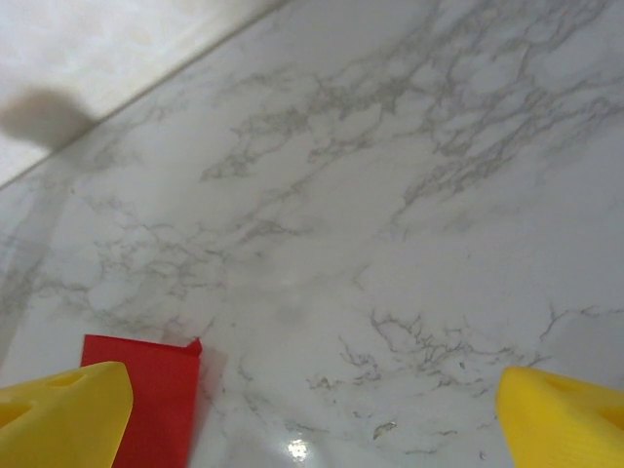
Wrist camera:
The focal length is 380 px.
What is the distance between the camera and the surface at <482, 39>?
25.9 cm
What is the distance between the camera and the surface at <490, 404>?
18.5 cm
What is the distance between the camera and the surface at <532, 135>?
22.0 cm
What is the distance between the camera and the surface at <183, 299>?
31.4 cm
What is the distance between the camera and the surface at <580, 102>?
21.3 cm
